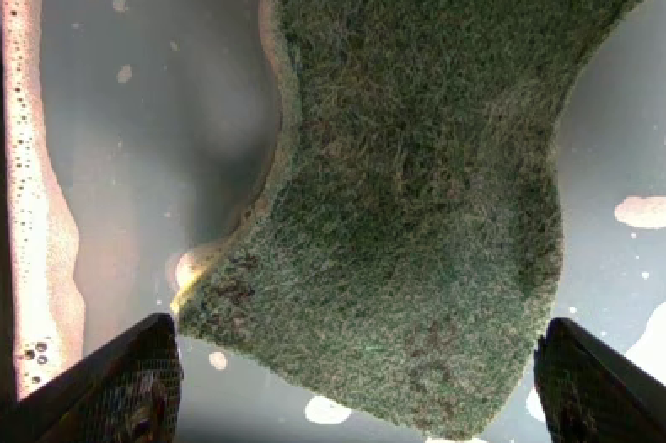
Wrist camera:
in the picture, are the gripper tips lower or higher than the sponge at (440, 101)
Lower.

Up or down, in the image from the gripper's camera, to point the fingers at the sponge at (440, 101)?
Up.

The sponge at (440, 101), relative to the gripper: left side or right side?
Right.

